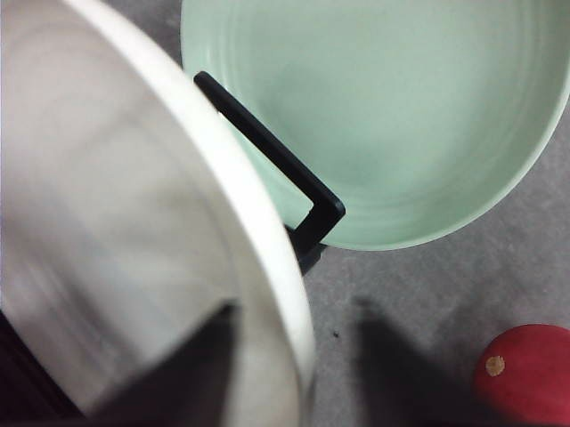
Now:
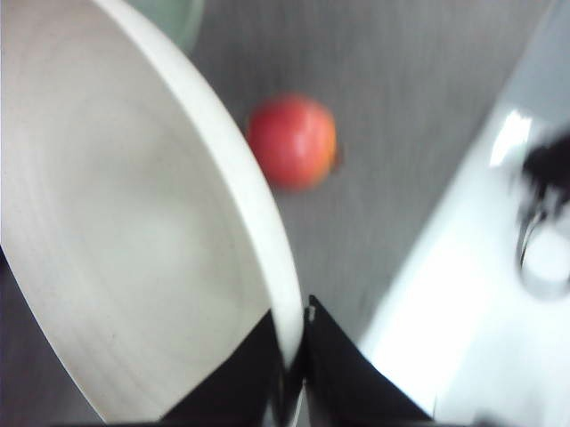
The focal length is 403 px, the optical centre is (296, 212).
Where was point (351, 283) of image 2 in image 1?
out of view
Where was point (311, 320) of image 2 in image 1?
on the gripper
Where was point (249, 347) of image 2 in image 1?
on the gripper
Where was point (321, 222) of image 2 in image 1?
out of view
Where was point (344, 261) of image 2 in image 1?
out of view
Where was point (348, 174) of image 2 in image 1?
out of view
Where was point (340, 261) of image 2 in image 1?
out of view
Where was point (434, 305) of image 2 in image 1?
out of view
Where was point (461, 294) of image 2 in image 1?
out of view
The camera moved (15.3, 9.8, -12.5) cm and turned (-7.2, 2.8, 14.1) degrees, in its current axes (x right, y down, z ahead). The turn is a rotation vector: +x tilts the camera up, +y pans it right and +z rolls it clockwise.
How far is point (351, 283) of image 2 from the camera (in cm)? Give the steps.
Match in image 1: out of view, so can't triangulate
Depth ≈ 38.0 cm
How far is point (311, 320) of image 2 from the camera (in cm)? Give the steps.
Match in image 1: it moves with the camera, so can't triangulate
Depth ≈ 10.6 cm
